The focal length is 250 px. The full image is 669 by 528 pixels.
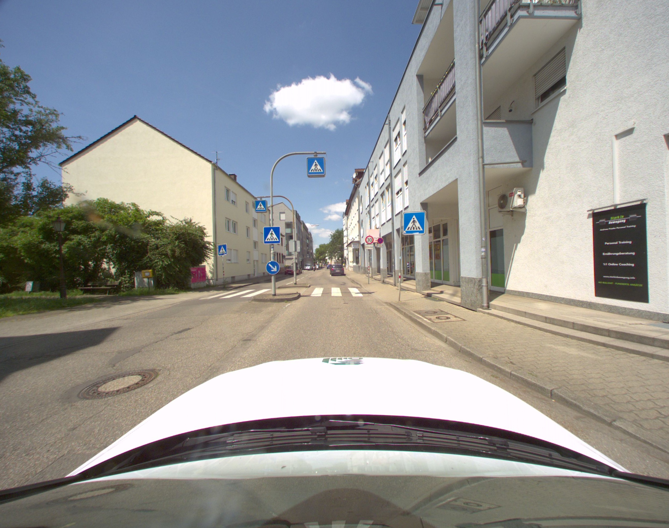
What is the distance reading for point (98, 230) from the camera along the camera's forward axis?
51.8 feet

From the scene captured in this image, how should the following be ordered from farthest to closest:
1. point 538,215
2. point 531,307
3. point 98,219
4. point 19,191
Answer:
point 98,219, point 19,191, point 538,215, point 531,307

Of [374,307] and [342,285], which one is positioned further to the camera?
[342,285]

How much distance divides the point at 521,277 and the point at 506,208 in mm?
2089

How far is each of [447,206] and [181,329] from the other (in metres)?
10.9

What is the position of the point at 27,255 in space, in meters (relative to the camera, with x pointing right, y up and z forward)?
(-18.20, 0.38, 14.60)

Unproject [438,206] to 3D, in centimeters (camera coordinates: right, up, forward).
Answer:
(441, 245, 1114)

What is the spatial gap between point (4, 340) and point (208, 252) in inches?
492

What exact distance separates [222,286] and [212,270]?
281cm

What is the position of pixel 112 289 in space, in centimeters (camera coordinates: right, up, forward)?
(-1384, -161, 1528)

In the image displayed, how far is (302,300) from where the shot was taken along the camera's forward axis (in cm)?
1052

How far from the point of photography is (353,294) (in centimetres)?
1277

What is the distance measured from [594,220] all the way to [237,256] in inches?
986

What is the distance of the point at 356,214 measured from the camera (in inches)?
1329

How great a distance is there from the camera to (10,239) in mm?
15265

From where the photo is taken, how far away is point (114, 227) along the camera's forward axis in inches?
578

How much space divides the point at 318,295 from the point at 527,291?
8232 millimetres

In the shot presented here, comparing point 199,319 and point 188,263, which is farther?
point 188,263

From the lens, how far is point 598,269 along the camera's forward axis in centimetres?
538

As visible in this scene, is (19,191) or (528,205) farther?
(19,191)

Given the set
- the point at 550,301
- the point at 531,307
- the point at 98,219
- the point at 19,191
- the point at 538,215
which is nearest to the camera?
the point at 531,307

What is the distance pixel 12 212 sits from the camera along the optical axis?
10.8 meters

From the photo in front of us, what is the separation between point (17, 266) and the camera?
51.1 ft
